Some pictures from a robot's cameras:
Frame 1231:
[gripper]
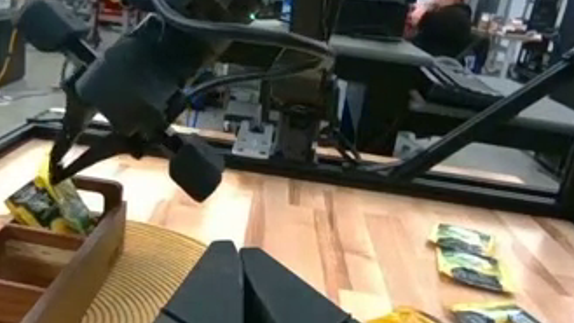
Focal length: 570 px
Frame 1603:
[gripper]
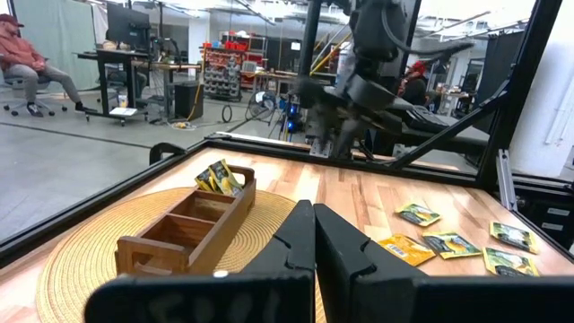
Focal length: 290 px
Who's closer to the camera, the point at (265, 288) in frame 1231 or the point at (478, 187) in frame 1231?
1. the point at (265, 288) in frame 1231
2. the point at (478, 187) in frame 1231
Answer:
1
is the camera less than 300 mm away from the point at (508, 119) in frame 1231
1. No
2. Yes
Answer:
1
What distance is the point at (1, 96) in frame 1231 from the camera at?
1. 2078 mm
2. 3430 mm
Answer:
2
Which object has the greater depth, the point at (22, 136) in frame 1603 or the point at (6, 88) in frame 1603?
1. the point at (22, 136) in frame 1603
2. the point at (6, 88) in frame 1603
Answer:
2
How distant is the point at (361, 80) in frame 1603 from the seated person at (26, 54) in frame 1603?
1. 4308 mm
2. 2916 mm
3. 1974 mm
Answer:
1
